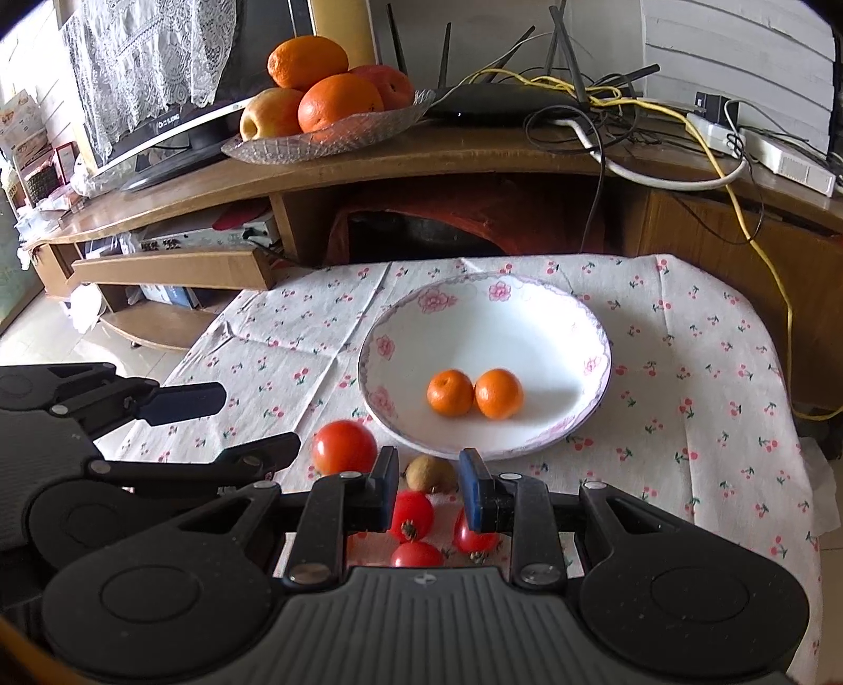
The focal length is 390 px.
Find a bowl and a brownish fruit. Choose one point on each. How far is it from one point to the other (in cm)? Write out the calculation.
Bowl: at (589, 336), depth ≈ 27.8 cm
Brownish fruit: at (431, 473), depth ≈ 23.0 cm
Offset across the image ≈ 14.8 cm
Depth offset = 27.8 - 23.0 = 4.8 cm
Distance = √(offset across the image² + depth offset²) = √(14.8² + 4.8²) = 15.6 cm
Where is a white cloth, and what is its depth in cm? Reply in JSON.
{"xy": [685, 336], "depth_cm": 29.2}
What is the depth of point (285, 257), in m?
0.458
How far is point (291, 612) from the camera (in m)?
0.046
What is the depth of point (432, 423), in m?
0.270
